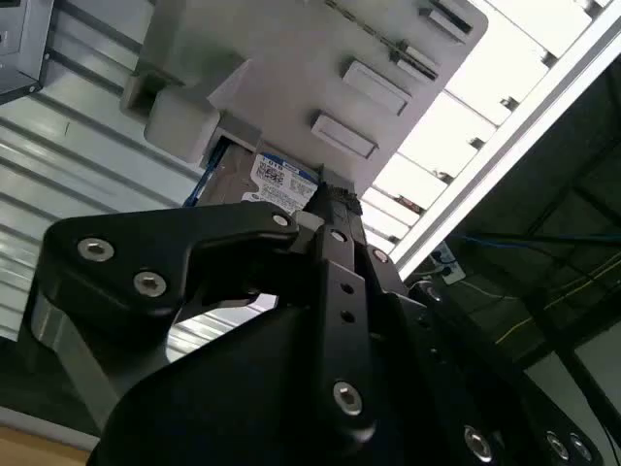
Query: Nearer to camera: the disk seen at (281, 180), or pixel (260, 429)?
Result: Pixel (260, 429)
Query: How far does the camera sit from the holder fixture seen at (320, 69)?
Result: 29.8 cm
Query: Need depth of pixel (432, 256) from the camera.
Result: 138.0 cm
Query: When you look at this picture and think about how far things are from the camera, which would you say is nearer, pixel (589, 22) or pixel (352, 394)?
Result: Pixel (352, 394)
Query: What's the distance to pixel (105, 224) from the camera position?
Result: 7.7 cm
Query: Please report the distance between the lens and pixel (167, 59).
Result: 29.7 cm
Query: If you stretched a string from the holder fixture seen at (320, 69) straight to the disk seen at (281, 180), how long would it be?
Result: 9.2 cm
